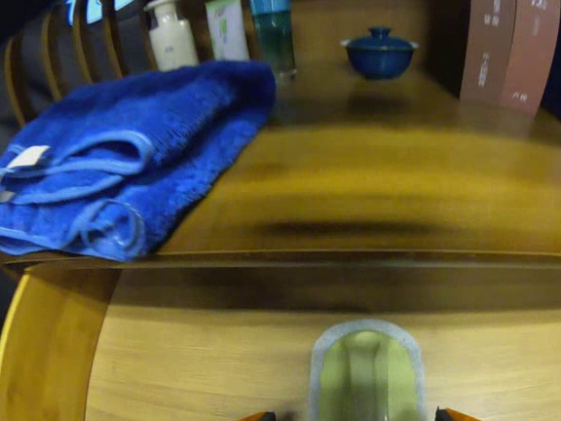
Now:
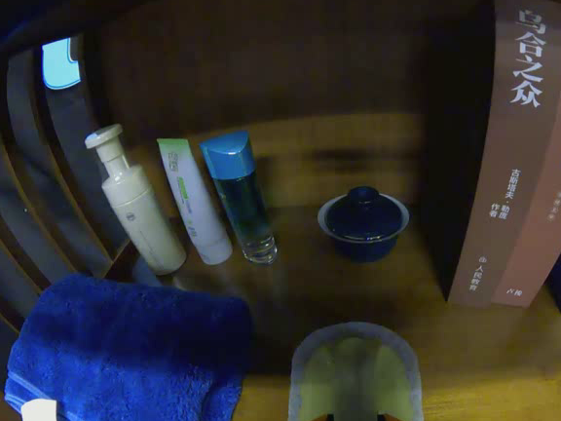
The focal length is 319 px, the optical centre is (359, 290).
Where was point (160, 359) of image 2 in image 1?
[186, 86]
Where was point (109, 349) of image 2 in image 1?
[132, 97]
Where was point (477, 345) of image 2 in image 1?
[492, 127]
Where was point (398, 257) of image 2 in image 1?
[410, 80]
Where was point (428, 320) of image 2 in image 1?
[441, 110]
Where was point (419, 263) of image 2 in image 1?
[429, 84]
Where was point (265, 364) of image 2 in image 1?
[281, 128]
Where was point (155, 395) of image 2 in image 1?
[172, 101]
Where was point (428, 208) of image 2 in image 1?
[433, 69]
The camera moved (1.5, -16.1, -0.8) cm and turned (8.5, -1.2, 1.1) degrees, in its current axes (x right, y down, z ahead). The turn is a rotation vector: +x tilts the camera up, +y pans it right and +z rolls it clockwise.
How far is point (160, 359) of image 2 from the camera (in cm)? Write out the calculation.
Same point in image 1: (186, 86)
Lens distortion: too large to triangulate
Depth ≈ 15.7 cm
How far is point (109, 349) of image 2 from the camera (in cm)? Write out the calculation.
Same point in image 1: (132, 97)
Lens distortion: too large to triangulate
Depth ≈ 15.4 cm
